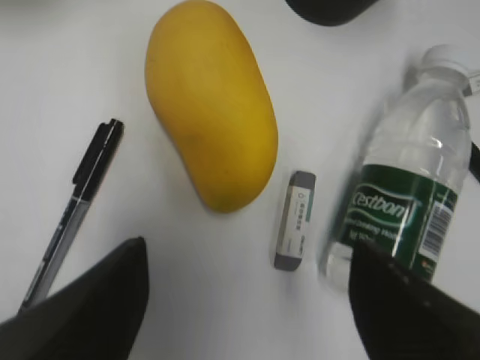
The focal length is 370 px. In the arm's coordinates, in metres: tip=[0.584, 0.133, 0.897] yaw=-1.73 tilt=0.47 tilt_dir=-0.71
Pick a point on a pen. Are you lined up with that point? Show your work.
Pen: at (100, 151)
Going straight down, the gripper lands at: (197, 221)
Gap right in the image: about -0.056 m
Gap up in the image: about 0.042 m
Image right, in the arm's axes = (cos(yaw), sin(yaw)) = (cos(-1.73), sin(-1.73)) = (-0.159, -0.987)
Image up, in the arm's axes = (-sin(yaw), cos(yaw)) = (0.987, -0.159)
Move = gap right * image right + gap up * image up = -0.056 * (-0.159, -0.987) + 0.042 * (0.987, -0.159) = (0.050, 0.049) m
Target = tip + move = (0.584, 0.133) + (0.050, 0.049) = (0.634, 0.182) m
Length of the move = sqrt(0.050^2 + 0.049^2) = 0.070 m
Lined up (within 0.02 m)? 0.070 >= 0.02, so no
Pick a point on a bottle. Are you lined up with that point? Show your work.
Bottle: at (414, 170)
Going straight down, the gripper lands at: (197, 221)
Gap right in the image: about 0.118 m
Gap up in the image: about 0.032 m
Image right, in the arm's axes = (cos(yaw), sin(yaw)) = (cos(-1.73), sin(-1.73)) = (-0.159, -0.987)
Image up, in the arm's axes = (-sin(yaw), cos(yaw)) = (0.987, -0.159)
Move = gap right * image right + gap up * image up = 0.118 * (-0.159, -0.987) + 0.032 * (0.987, -0.159) = (0.013, -0.122) m
Target = tip + move = (0.584, 0.133) + (0.013, -0.122) = (0.597, 0.011) m
Length of the move = sqrt(0.013^2 + (-0.122)^2) = 0.123 m
Lined up (within 0.02 m)? 0.123 >= 0.02, so no
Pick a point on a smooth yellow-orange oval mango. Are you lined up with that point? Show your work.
Smooth yellow-orange oval mango: at (207, 91)
Going straight down, the gripper lands at: (197, 221)
Gap right in the image: about -0.002 m
Gap up in the image: about 0.072 m
Image right, in the arm's axes = (cos(yaw), sin(yaw)) = (cos(-1.73), sin(-1.73)) = (-0.159, -0.987)
Image up, in the arm's axes = (-sin(yaw), cos(yaw)) = (0.987, -0.159)
Move = gap right * image right + gap up * image up = -0.002 * (-0.159, -0.987) + 0.072 * (0.987, -0.159) = (0.071, -0.009) m
Target = tip + move = (0.584, 0.133) + (0.071, -0.009) = (0.655, 0.124) m
Length of the move = sqrt(0.071^2 + (-0.009)^2) = 0.072 m
Lined up (within 0.02 m)? 0.072 >= 0.02, so no
